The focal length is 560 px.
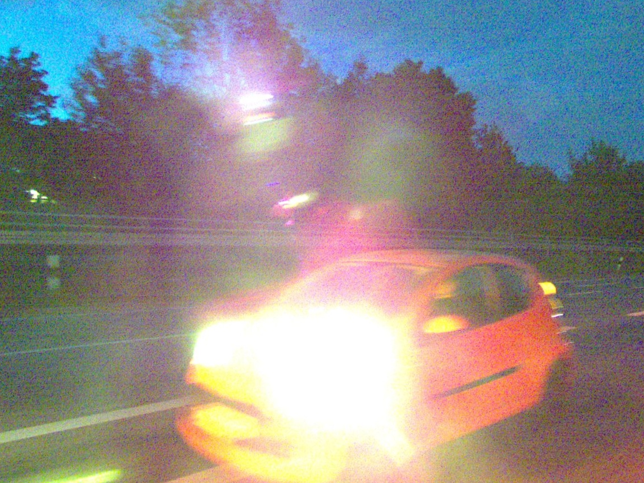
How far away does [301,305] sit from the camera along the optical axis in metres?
4.29

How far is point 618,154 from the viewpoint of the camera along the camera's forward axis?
49972 mm

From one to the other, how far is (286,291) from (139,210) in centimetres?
1490

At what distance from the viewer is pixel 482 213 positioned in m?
32.1

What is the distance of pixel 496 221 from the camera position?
35.1m

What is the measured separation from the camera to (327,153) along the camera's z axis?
2356 centimetres

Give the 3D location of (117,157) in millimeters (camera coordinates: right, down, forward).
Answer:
(-6786, -2698, 18202)

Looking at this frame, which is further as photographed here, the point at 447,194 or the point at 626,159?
the point at 626,159

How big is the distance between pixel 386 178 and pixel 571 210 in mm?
19800

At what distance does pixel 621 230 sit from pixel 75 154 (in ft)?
143

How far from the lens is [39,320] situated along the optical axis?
10535 mm

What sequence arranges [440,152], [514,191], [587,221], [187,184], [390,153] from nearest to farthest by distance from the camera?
[187,184] < [390,153] < [440,152] < [514,191] < [587,221]

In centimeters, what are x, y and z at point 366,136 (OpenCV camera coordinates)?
(205, -471, 2617)

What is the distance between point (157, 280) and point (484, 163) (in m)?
20.5

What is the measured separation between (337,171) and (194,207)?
7.03 metres

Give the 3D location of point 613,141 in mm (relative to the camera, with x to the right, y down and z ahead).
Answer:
(25926, -8552, 51280)

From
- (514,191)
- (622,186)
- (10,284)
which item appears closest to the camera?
(10,284)

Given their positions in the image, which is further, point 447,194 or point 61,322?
point 447,194

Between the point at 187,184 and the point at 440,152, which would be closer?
the point at 187,184

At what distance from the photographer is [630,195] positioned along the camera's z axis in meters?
47.7

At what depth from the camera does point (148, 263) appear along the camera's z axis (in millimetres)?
15232

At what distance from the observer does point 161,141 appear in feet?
61.4

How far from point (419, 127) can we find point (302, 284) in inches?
1066
